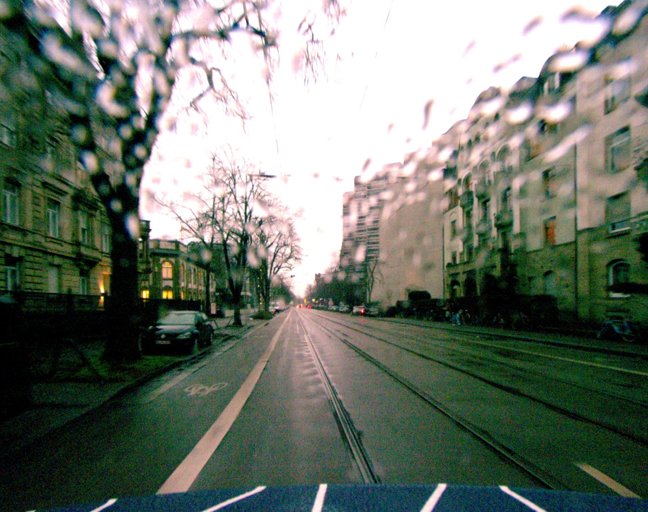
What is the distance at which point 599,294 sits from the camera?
2053 centimetres

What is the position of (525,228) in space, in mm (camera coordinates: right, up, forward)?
(15299, 1962, 27287)

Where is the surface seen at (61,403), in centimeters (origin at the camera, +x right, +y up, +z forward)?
(-462, -259, 587)

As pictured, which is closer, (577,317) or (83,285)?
(577,317)

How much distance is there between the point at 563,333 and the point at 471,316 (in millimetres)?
8204

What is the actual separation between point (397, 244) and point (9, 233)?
60747 millimetres

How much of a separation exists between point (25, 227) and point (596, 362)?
25.6m

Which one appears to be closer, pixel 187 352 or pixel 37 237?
pixel 187 352

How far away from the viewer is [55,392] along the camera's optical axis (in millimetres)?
6401

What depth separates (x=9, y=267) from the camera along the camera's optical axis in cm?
1934

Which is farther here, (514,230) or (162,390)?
(514,230)

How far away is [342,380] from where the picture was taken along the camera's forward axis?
7.39 m

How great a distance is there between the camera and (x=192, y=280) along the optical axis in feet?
162

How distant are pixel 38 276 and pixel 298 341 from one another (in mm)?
15313

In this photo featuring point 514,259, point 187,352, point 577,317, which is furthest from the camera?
point 514,259

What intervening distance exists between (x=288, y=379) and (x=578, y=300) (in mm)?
21999

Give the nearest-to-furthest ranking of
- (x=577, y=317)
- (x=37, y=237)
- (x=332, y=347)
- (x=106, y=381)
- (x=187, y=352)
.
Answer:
1. (x=106, y=381)
2. (x=187, y=352)
3. (x=332, y=347)
4. (x=37, y=237)
5. (x=577, y=317)

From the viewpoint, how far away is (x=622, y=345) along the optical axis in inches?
476

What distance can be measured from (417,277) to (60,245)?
151 feet

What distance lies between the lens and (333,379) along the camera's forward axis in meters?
7.56

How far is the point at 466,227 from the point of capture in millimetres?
36589

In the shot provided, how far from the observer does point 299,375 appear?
7.97m

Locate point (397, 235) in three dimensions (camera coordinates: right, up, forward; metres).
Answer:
(14.44, 3.75, 70.90)
